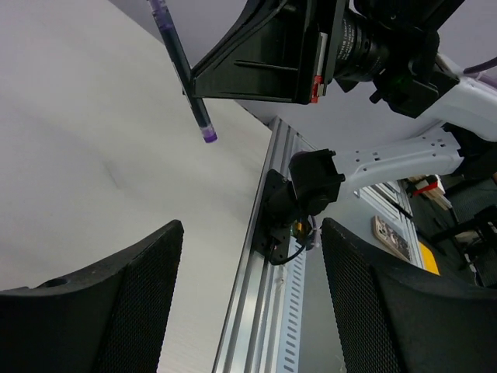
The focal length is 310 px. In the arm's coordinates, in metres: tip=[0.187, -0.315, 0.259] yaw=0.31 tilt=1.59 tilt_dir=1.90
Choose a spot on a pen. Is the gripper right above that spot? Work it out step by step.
Pen: at (182, 70)
Going straight down, the gripper lands at: (105, 341)
Error right in the image: about -0.051 m, ignoring height (the point only appears right of the landing spot because of the viewpoint)
Error up in the image: about 0.092 m
Image right, in the arm's axes = (cos(yaw), sin(yaw)) = (cos(0.31), sin(0.31)) = (0.952, 0.305)
Image up, in the arm's axes = (-sin(yaw), cos(yaw)) = (-0.305, 0.952)
Move = error right * image right + error up * image up = -0.051 * (0.952, 0.305) + 0.092 * (-0.305, 0.952) = (-0.077, 0.072) m
Target = tip + move = (0.187, -0.315) + (-0.077, 0.072) = (0.110, -0.243) m
Distance to move = sqrt((-0.077)^2 + 0.072^2) = 0.105 m
Lined up (within 0.02 m)? 0.105 >= 0.02, so no
